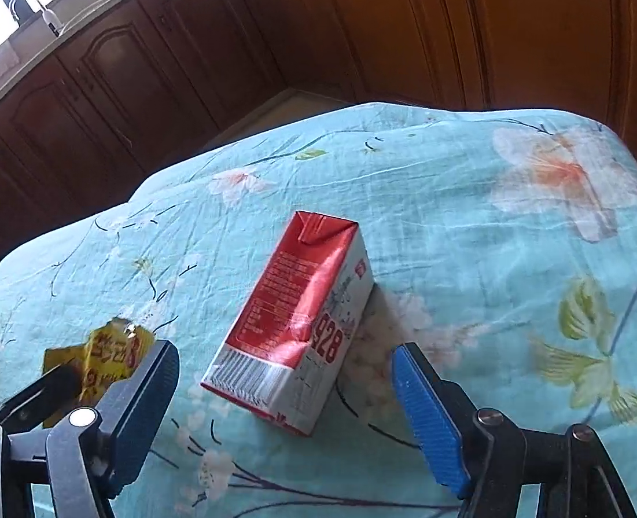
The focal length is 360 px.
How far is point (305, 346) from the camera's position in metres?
0.123

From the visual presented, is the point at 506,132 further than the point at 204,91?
No

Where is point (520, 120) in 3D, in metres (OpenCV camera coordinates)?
(0.145, -0.095, 0.208)

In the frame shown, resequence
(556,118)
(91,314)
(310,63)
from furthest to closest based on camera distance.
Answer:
(310,63), (91,314), (556,118)

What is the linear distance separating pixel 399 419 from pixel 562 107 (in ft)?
2.272

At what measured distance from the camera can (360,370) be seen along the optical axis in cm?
15.2

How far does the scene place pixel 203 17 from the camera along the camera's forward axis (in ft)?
3.519

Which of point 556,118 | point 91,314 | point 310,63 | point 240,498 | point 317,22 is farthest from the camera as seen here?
point 310,63

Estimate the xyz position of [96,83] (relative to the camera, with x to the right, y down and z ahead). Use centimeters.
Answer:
(-80.3, -65.2, 100.6)

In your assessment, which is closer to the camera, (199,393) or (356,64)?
(199,393)

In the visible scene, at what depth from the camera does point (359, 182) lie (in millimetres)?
227

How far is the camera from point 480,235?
0.556 ft

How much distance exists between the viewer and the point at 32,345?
0.258 meters

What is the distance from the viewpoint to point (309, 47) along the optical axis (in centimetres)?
107.3

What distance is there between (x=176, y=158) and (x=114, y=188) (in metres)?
0.288

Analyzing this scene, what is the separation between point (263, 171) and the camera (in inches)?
10.86

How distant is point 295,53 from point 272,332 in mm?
1302

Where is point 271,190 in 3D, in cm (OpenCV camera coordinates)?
(-3.4, -5.0, 25.6)

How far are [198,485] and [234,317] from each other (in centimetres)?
9.5

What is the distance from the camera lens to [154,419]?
0.089m

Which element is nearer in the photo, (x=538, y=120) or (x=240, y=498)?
(x=240, y=498)

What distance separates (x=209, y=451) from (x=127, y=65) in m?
1.362

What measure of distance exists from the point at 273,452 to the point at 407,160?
0.615 ft
